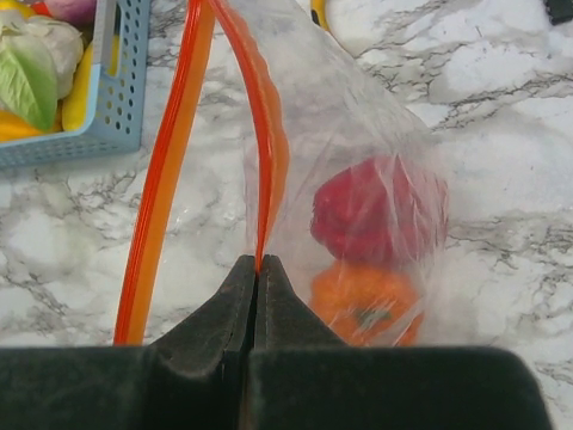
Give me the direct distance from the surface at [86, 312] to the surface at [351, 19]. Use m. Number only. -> 0.384
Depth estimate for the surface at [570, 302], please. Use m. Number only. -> 0.323
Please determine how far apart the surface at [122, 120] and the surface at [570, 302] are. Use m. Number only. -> 0.401
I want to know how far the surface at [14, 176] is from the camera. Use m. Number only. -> 0.547
